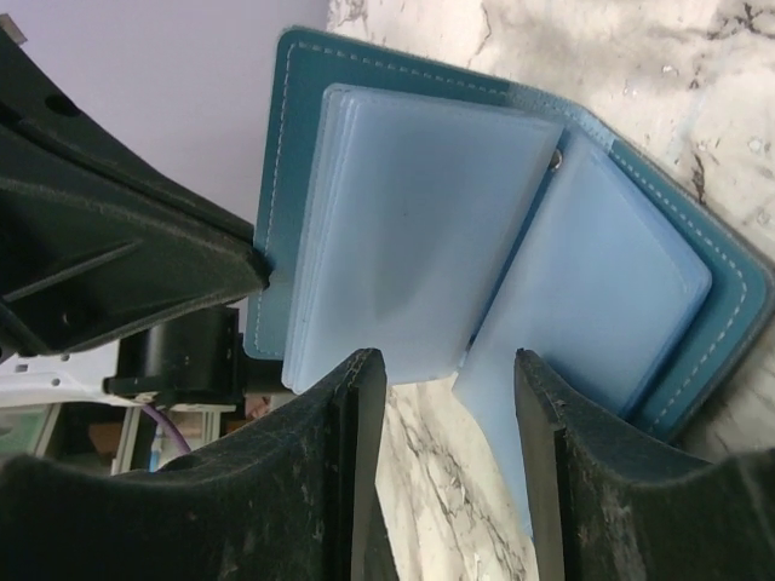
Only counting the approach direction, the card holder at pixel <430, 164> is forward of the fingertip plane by 1 inch.
